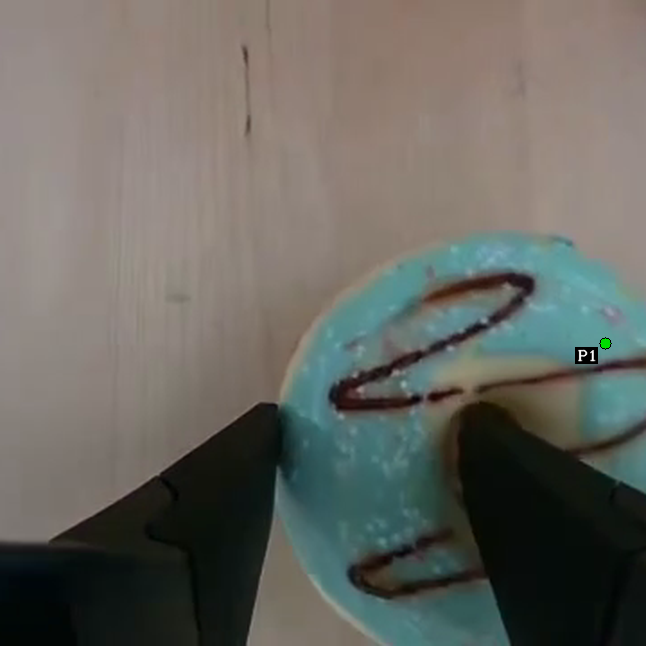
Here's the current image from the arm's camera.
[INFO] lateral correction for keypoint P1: Right.
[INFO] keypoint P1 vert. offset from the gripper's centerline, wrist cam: Up: 2 centimetres.
